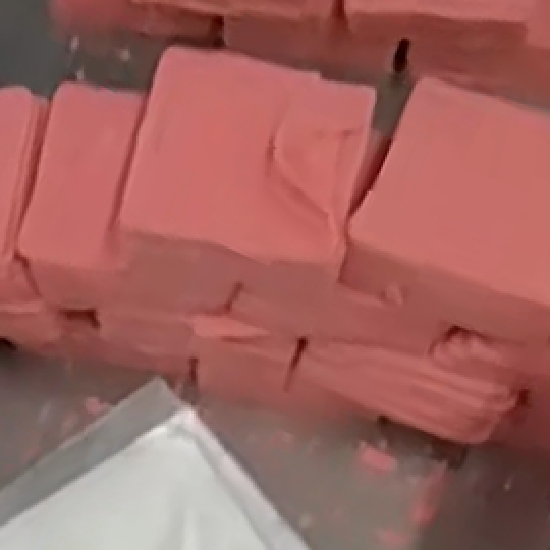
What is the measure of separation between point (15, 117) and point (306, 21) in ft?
0.589

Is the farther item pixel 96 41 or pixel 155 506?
pixel 96 41

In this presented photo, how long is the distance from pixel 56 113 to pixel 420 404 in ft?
0.672

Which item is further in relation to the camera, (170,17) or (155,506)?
(170,17)

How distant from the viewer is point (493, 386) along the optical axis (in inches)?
22.27

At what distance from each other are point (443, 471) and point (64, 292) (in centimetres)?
18.2

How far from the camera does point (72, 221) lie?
22.60 inches

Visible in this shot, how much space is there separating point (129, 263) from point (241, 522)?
0.126 meters

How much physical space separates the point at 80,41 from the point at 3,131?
0.169m

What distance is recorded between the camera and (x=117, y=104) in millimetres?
596

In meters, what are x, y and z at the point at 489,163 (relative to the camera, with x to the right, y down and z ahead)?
(0.085, -0.044, 0.555)

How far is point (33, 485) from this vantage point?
602 mm

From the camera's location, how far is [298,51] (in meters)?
0.717

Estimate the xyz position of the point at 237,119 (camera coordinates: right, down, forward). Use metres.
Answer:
(-0.015, -0.063, 0.560)

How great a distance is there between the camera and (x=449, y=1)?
2.281 feet

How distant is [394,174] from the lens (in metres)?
0.558

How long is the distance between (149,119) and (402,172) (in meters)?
0.104

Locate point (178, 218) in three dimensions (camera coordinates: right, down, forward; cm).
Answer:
(-3.7, -2.2, 53.5)

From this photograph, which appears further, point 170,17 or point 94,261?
point 170,17

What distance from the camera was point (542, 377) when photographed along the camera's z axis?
56.3 cm

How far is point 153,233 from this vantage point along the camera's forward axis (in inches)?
21.00
